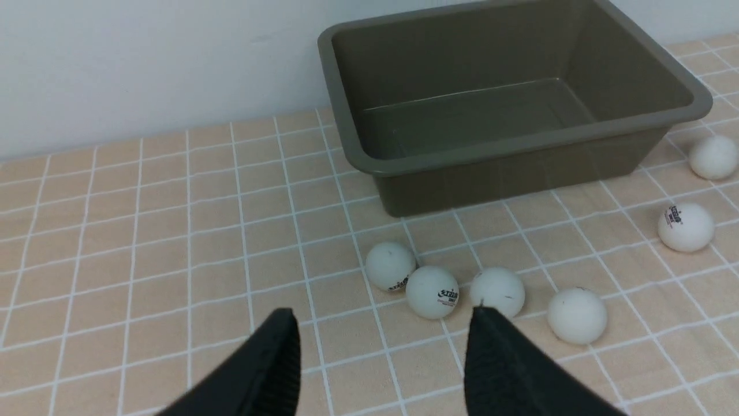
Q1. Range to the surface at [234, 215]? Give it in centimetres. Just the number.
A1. 48.7

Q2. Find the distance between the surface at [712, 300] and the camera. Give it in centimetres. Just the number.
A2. 40.2

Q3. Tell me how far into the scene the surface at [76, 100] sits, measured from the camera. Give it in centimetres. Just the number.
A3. 53.8

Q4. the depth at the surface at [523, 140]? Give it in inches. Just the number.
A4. 15.8

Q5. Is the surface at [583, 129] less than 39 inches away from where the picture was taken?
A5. yep

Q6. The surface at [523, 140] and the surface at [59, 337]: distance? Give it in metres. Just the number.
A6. 0.390

